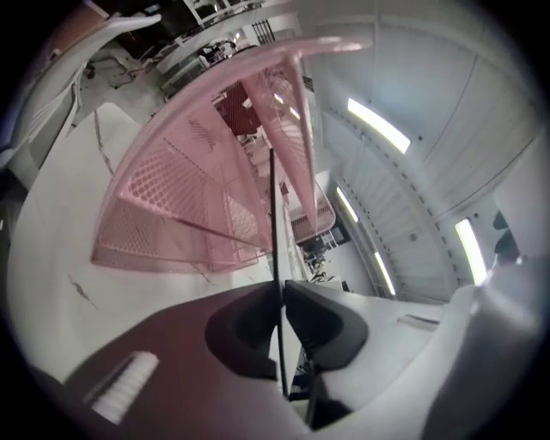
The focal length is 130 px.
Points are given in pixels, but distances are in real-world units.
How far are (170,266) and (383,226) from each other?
3.878m

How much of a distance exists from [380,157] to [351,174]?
148.0cm

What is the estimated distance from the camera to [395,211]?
2.156 metres

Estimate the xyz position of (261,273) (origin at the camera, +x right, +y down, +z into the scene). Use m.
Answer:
(-0.062, 0.222, 0.501)

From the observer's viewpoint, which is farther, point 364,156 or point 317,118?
point 317,118

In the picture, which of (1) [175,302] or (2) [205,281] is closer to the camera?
(1) [175,302]

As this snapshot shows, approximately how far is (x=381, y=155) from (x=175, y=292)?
290.6 cm

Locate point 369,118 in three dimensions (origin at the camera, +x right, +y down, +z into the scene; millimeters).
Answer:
(1264, -1393, 1285)

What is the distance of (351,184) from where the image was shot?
3.523m

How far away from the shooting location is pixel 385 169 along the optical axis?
5.812 feet

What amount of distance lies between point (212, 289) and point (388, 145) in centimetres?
280.7

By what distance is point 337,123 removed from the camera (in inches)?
91.90

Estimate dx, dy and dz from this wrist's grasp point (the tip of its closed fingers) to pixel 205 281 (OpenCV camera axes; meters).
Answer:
(-0.157, 0.077, 0.126)

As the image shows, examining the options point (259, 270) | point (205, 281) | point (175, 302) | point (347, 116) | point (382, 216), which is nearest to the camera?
point (175, 302)

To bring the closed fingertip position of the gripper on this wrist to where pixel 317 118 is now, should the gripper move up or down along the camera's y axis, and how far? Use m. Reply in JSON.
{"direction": "up", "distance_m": 2.911}

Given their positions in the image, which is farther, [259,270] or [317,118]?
[317,118]

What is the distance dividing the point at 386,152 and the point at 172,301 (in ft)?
9.585

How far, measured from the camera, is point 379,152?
184.0 centimetres

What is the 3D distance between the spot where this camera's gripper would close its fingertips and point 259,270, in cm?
41.6

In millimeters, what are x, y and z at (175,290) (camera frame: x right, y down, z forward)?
(-167, 117, 166)

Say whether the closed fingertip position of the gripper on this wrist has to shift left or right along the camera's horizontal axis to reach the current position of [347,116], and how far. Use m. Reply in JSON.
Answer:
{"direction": "right", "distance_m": 1.513}

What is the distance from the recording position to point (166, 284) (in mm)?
155

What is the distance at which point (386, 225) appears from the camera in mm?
2643

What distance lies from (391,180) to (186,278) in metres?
3.037

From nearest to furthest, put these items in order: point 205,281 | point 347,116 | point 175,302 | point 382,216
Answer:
point 175,302
point 205,281
point 347,116
point 382,216

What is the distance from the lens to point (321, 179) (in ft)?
12.266

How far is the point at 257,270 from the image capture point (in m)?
0.479
